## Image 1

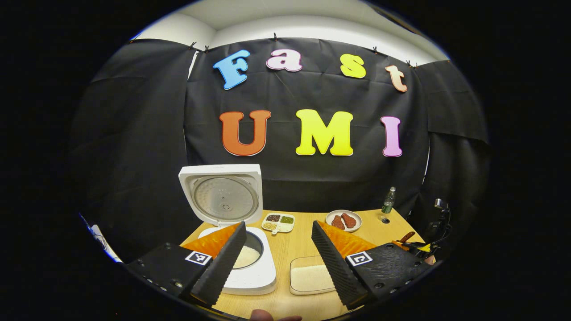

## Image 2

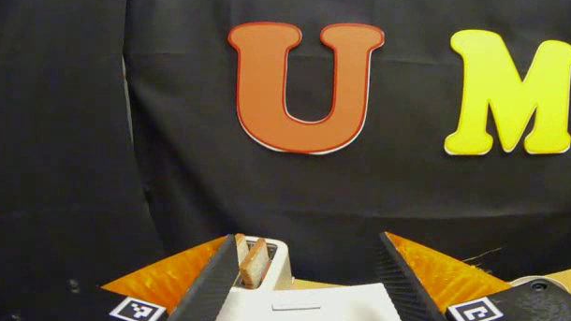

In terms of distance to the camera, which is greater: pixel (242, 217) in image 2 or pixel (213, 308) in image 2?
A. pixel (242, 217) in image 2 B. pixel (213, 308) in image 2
A
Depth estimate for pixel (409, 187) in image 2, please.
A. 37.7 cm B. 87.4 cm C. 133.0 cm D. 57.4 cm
D
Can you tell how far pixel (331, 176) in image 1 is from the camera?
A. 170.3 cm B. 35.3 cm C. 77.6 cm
C
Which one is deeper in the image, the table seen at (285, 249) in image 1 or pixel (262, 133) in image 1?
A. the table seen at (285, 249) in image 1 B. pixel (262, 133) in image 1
B
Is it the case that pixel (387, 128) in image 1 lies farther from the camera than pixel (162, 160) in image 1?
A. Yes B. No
A
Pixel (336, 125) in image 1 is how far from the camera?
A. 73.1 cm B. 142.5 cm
A
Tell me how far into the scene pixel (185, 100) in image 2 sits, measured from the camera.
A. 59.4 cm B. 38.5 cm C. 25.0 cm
A
